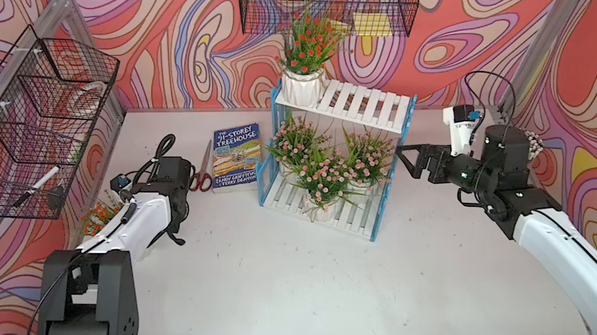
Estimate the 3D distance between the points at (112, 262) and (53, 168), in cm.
40.5
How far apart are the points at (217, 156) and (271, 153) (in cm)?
21.2
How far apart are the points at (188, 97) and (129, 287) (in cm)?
82.7
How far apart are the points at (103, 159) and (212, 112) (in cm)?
33.7
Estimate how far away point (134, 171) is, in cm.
80.6
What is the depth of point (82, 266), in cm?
48.3
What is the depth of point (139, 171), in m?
0.81
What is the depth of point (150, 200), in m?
0.62
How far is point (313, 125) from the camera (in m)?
0.97
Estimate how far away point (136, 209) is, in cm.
59.2
